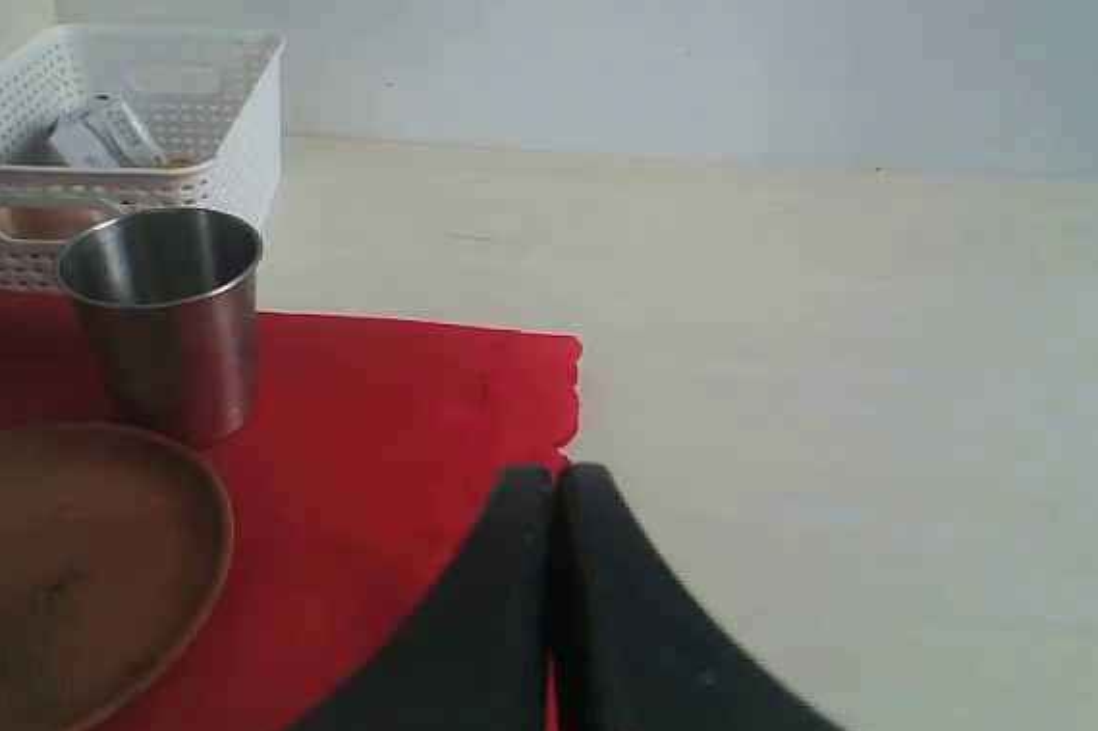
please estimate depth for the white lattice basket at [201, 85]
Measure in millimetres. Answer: about 625 mm
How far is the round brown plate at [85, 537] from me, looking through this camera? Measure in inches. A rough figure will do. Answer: about 14 in
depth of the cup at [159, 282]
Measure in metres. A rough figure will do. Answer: about 0.42 m
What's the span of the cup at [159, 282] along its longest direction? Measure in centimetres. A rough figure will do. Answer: about 9 cm
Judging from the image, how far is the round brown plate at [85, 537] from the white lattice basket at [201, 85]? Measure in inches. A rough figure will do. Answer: about 14 in
